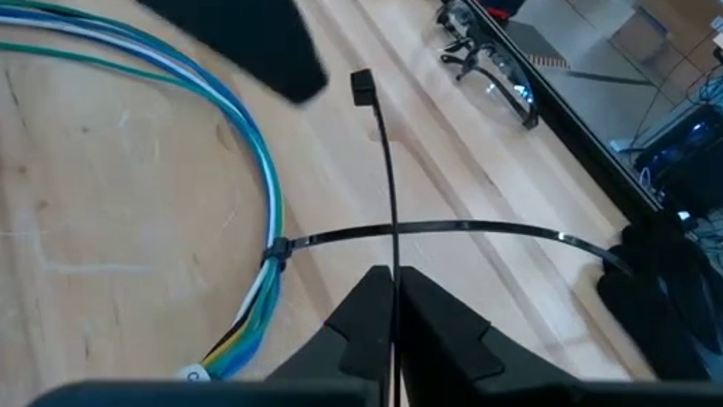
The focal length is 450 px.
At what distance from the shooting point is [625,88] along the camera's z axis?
3.608 m

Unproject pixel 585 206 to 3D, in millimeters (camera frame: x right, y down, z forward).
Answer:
(177, 2, 360)

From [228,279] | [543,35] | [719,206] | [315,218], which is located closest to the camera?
[228,279]

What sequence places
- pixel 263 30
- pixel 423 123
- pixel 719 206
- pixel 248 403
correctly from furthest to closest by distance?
pixel 719 206
pixel 423 123
pixel 263 30
pixel 248 403

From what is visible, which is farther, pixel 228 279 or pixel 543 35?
pixel 543 35

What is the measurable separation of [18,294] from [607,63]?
4121 millimetres

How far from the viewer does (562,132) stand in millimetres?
415

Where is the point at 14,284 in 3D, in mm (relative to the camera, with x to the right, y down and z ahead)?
(-110, 26, 139)

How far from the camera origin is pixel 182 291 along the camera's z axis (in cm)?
16.4

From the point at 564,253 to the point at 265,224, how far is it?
0.682ft

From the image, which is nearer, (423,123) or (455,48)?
(423,123)

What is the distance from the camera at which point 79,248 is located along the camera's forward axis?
15.6 centimetres

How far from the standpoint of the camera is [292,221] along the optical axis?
210 mm

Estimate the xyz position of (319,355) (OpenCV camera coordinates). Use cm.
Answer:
(-0.6, 2.1, 6.3)

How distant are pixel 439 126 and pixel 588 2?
14.465ft

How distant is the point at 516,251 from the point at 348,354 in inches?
9.36

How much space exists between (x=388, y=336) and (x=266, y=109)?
0.202m

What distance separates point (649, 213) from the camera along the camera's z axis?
1.210 feet

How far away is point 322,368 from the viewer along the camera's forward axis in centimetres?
5.9

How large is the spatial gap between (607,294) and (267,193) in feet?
0.739

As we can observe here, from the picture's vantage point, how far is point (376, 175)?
260 mm

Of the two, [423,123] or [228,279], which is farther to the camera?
[423,123]

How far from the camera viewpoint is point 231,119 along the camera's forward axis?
0.760 feet
